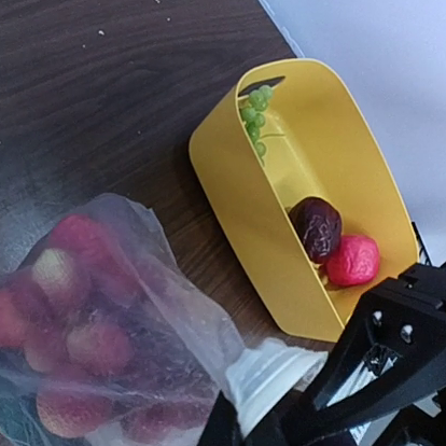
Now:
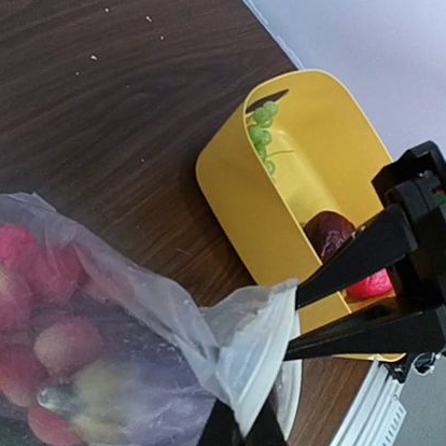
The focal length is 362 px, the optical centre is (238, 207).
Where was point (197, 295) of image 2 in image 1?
[181, 264]
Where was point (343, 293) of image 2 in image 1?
[323, 279]
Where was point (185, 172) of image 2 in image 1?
[179, 147]
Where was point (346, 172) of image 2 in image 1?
[336, 162]
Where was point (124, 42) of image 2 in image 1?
[132, 20]
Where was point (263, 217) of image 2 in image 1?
[248, 193]
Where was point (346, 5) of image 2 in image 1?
[352, 3]
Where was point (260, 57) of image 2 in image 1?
[262, 45]
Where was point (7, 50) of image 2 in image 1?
[19, 18]
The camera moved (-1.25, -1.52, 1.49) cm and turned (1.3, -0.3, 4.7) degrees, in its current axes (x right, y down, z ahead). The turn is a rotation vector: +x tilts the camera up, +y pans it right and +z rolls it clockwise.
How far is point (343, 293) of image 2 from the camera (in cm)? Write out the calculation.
Match in image 1: (323, 279)
Lens distortion: too large to triangulate
Depth ≈ 44.5 cm
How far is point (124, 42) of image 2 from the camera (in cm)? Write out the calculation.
Match in image 1: (132, 20)
Lens distortion: too large to triangulate
Depth ≈ 39.5 cm
